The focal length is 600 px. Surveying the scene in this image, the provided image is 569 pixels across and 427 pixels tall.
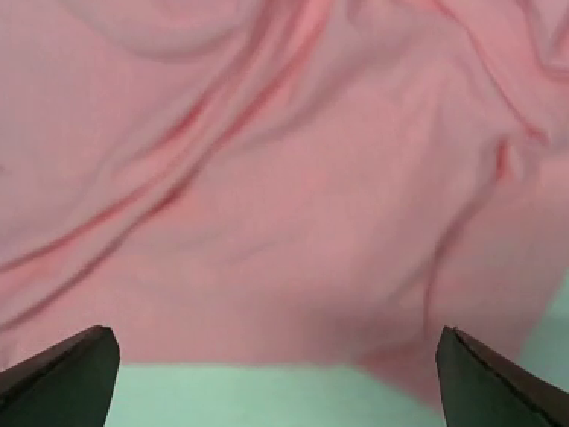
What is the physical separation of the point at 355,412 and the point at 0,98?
0.798 ft

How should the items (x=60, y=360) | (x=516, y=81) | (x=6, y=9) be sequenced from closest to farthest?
(x=60, y=360) < (x=516, y=81) < (x=6, y=9)

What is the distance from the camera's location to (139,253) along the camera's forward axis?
0.992 ft

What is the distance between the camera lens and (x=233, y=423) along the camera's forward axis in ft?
0.971

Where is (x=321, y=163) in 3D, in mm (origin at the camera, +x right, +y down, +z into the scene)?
(16, -21, 265)

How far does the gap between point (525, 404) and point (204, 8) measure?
23.3 centimetres

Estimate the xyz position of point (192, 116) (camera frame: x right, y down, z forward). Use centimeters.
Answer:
(-4.3, -4.5, 28.5)

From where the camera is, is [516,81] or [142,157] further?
[142,157]

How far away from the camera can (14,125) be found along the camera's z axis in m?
0.321

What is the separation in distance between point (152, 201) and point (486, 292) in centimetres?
16.1

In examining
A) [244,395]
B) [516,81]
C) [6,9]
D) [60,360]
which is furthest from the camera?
[6,9]

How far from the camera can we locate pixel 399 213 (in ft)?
0.837

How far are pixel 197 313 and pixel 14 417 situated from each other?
197mm

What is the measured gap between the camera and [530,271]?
0.783ft

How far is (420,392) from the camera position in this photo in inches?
10.23

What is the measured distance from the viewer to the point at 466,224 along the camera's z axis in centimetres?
24.6

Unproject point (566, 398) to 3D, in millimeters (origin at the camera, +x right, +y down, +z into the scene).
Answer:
(47, 31, 96)

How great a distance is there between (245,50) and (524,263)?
150 millimetres

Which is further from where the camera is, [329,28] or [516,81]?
[329,28]

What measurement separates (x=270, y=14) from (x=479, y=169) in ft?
0.365

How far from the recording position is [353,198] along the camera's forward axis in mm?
261

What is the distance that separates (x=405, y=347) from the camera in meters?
0.260

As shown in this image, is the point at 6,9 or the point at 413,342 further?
the point at 6,9
